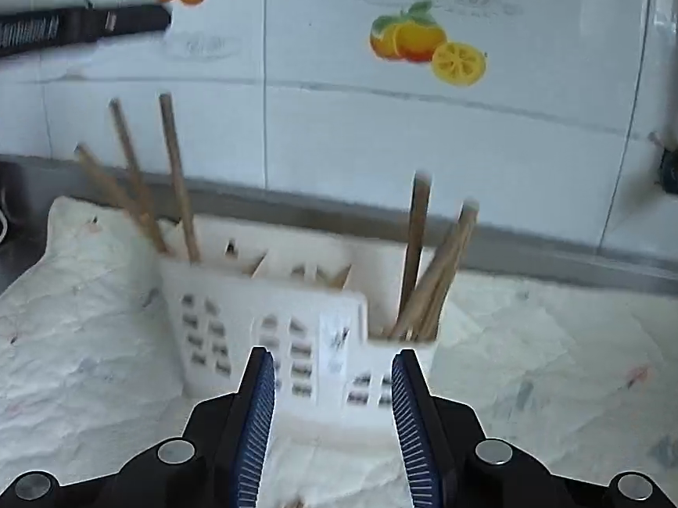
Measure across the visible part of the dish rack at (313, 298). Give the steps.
Real size ≈ 13.5 cm
Edges: (281, 411), (306, 230)
Size in pixels = √((306 − 281)² + (411 − 230)²) = 183 px
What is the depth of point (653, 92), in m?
0.32
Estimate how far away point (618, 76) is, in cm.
32.7
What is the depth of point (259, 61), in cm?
42.5
